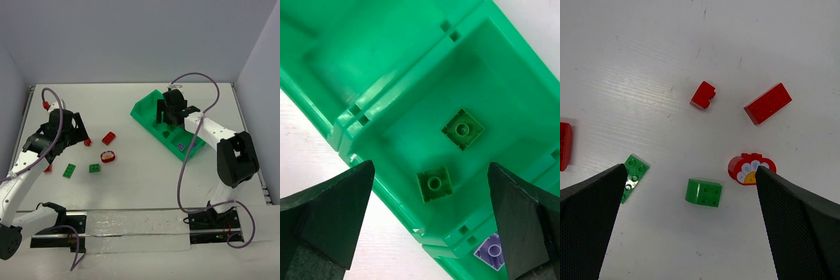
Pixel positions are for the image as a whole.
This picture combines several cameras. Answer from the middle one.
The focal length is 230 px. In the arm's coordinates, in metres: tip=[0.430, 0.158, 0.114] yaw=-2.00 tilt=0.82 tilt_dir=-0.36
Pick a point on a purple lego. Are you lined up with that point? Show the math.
Purple lego: at (495, 252)
Spot straight below the gripper: (440, 151)
Error right in the picture: about 0.056 m
Error up in the picture: about -0.101 m
Picture right, in the arm's axes = (cos(yaw), sin(yaw)) = (cos(-2.00), sin(-2.00)) = (-0.416, -0.909)
Picture up, in the arm's axes = (-sin(yaw), cos(yaw)) = (0.909, -0.416)
Move = error right * picture right + error up * picture up = 0.056 * (-0.416, -0.909) + (-0.101) * (0.909, -0.416) = (-0.115, -0.009) m
Target = tip + move = (0.430, 0.158) + (-0.115, -0.009) = (0.315, 0.149) m
Distance to move = sqrt((-0.115)^2 + (-0.009)^2) = 0.115 m
Lined up (within 0.02 m)? 0.115 >= 0.02, so no
